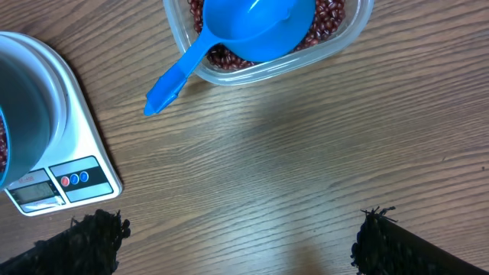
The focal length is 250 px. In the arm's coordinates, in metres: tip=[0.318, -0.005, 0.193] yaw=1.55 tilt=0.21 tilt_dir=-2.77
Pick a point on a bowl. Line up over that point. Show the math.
Bowl: at (361, 16)
Going straight down, the gripper lands at: (256, 126)
Offset right in the image ≈ 0.079 m
Offset up in the image ≈ 0.102 m
Image right, in the arm's axes = (cos(yaw), sin(yaw)) = (cos(1.55), sin(1.55)) = (0.021, 1.000)
Image up, in the arm's axes = (-sin(yaw), cos(yaw)) = (-1.000, 0.021)
Move = offset right × image right + offset up × image up = 0.079 × (0.021, 1.000) + 0.102 × (-1.000, 0.021) = (-0.100, 0.081) m
Target = tip + move = (0.318, -0.005) + (-0.100, 0.081) = (0.218, 0.076) m
Length of the move = √((-0.100)² + 0.081²) = 0.129 m
Lined up before the move (within 0.02 m)? 0.129 ≥ 0.02, so no
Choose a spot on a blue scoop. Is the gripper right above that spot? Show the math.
Blue scoop: at (272, 34)
Going straight down, the gripper lands at: (256, 126)
Offset right in the image ≈ 0.012 m
Offset up in the image ≈ 0.085 m
Image right, in the arm's axes = (cos(yaw), sin(yaw)) = (cos(1.55), sin(1.55)) = (0.021, 1.000)
Image up, in the arm's axes = (-sin(yaw), cos(yaw)) = (-1.000, 0.021)
Move = offset right × image right + offset up × image up = 0.012 × (0.021, 1.000) + 0.085 × (-1.000, 0.021) = (-0.085, 0.014) m
Target = tip + move = (0.318, -0.005) + (-0.085, 0.014) = (0.233, 0.009) m
Length of the move = √((-0.085)² + 0.014²) = 0.086 m
Lined up (within 0.02 m)? 0.086 ≥ 0.02, so no
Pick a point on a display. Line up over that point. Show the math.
Display: at (36, 192)
Going straight down, the gripper lands at: (256, 126)
Offset right in the image ≈ -0.286 m
Offset up in the image ≈ -0.092 m
Image right, in the arm's axes = (cos(yaw), sin(yaw)) = (cos(1.55), sin(1.55)) = (0.021, 1.000)
Image up, in the arm's axes = (-sin(yaw), cos(yaw)) = (-1.000, 0.021)
Move = offset right × image right + offset up × image up = -0.286 × (0.021, 1.000) + (-0.092) × (-1.000, 0.021) = (0.086, -0.288) m
Target = tip + move = (0.318, -0.005) + (0.086, -0.288) = (0.404, -0.293) m
Length of the move = √(0.086² + (-0.288)²) = 0.301 m
Lined up before the move (within 0.02 m)? 0.301 ≥ 0.02, so no
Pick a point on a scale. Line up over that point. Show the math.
Scale: at (72, 179)
Going straight down, the gripper lands at: (256, 126)
Offset right in the image ≈ -0.232 m
Offset up in the image ≈ -0.072 m
Image right, in the arm's axes = (cos(yaw), sin(yaw)) = (cos(1.55), sin(1.55)) = (0.021, 1.000)
Image up, in the arm's axes = (-sin(yaw), cos(yaw)) = (-1.000, 0.021)
Move = offset right × image right + offset up × image up = -0.232 × (0.021, 1.000) + (-0.072) × (-1.000, 0.021) = (0.067, -0.234) m
Target = tip + move = (0.318, -0.005) + (0.067, -0.234) = (0.385, -0.239) m
Length of the move = √(0.067² + (-0.234)²) = 0.243 m
Lined up before the move (within 0.02 m)? 0.243 ≥ 0.02, so no
